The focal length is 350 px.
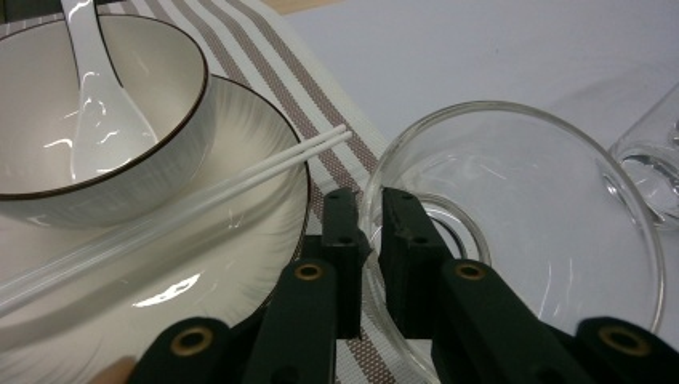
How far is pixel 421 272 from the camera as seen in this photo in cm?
7.8

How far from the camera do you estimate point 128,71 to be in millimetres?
187

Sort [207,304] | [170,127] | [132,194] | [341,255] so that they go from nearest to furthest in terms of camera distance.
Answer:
1. [341,255]
2. [132,194]
3. [207,304]
4. [170,127]

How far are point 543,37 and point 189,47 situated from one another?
316 millimetres

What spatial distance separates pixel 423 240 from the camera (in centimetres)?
8.1

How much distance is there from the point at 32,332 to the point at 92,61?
0.13 m

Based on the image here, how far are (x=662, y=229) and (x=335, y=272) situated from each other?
0.25 metres

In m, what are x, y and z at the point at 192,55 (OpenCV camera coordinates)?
(-0.072, -0.068, 0.171)

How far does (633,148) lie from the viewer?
0.23 metres

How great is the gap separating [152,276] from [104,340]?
33 millimetres

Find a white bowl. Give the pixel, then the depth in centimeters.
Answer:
(162,77), 19.0 centimeters

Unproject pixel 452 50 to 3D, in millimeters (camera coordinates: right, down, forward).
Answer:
(100, -125, 303)

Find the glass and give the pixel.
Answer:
[530,247]

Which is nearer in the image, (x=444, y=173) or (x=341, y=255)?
(x=341, y=255)

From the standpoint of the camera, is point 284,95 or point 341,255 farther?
point 284,95

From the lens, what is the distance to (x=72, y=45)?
0.573 ft

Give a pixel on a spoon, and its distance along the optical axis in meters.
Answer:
(98, 104), 0.179 meters

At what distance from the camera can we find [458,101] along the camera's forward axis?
270 millimetres

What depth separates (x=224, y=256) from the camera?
18.3cm

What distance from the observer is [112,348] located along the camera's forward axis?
15.4 centimetres

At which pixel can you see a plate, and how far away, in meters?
(216,240), 0.188 meters
